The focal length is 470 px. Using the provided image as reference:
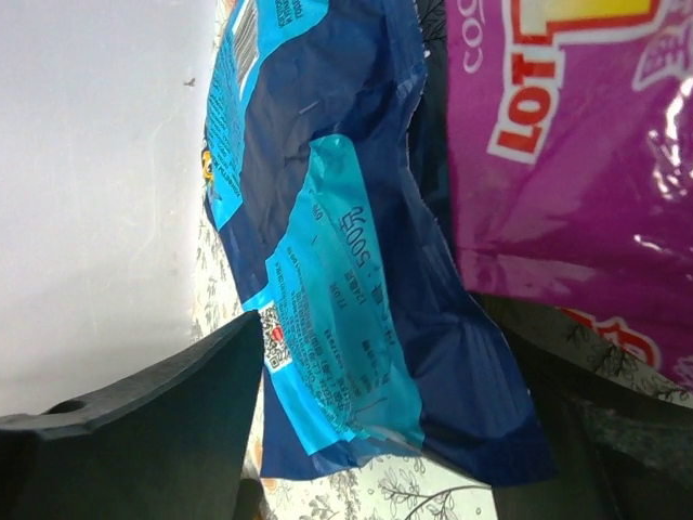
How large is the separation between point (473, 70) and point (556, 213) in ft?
0.098

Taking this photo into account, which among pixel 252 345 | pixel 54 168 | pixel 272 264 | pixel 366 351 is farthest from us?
pixel 54 168

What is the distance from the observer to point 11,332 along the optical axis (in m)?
0.429

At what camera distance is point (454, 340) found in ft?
0.290

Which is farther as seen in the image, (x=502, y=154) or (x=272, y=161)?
(x=272, y=161)

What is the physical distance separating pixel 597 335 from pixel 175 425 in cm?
9.8

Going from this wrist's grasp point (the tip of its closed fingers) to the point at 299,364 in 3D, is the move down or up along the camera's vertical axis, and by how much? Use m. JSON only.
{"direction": "down", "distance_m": 0.022}

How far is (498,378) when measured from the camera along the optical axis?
8.2 centimetres

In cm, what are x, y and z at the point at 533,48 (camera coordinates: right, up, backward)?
(2.9, 3.3, -7.2)

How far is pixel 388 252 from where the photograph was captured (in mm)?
100

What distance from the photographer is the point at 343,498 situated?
252 mm

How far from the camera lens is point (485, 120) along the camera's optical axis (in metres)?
0.082

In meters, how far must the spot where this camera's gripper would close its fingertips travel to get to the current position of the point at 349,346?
0.027

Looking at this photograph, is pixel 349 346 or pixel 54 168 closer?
pixel 349 346

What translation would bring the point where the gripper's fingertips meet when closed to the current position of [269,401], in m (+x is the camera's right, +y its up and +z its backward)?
(-0.043, -0.049, -0.080)

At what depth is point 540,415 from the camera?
0.083 meters

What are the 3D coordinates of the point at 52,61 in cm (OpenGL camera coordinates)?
(-18.6, 12.6, -30.3)

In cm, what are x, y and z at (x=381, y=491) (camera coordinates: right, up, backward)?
(1.7, -10.8, -21.6)

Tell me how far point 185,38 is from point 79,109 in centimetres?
8.8

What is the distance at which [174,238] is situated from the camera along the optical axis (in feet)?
1.458

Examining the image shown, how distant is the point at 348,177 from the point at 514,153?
0.138 feet

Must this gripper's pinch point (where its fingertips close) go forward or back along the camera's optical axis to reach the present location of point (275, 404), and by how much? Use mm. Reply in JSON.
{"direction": "forward", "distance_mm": 75}

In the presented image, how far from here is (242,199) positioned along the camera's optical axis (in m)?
0.205

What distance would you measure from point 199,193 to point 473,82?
36.6cm

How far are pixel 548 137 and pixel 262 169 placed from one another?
10.4 centimetres

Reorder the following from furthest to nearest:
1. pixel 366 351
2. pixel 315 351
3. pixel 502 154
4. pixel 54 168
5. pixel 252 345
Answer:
pixel 54 168 > pixel 315 351 > pixel 252 345 > pixel 366 351 > pixel 502 154

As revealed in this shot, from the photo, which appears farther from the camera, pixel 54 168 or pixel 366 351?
pixel 54 168
